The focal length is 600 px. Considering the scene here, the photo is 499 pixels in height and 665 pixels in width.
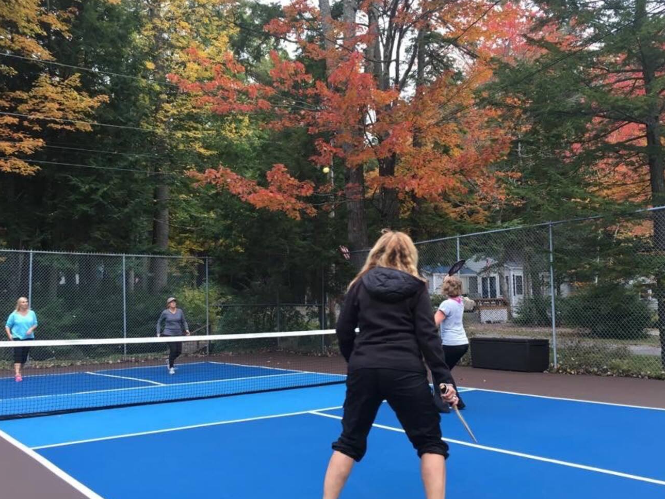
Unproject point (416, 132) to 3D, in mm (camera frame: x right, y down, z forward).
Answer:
(2235, -3095, 16000)

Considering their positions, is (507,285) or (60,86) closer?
(507,285)

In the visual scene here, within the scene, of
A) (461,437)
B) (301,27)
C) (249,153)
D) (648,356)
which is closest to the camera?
(461,437)

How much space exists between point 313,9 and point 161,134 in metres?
8.32

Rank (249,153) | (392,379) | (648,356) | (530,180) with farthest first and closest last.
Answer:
(249,153), (530,180), (648,356), (392,379)

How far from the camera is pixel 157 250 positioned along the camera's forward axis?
70.8 feet

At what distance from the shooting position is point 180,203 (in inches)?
981

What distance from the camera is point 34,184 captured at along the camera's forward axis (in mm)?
20817

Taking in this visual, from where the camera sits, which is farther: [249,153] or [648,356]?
[249,153]

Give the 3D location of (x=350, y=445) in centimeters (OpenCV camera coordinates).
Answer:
(11, 117, 362)

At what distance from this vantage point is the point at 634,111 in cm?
1107

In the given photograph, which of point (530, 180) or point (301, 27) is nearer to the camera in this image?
point (530, 180)

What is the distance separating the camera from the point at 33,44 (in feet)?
62.3

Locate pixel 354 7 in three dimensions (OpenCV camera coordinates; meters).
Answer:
(0.61, -6.62, 16.53)

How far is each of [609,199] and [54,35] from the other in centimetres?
1803

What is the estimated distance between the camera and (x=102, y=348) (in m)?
17.7

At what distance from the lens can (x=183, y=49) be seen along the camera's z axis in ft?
79.1

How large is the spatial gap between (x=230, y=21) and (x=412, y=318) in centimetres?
1696

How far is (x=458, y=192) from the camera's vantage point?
18.2 metres

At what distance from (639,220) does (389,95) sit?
626 cm

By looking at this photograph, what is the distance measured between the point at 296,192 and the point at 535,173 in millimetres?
6265

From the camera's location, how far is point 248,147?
80.9ft

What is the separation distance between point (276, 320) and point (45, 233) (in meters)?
8.33
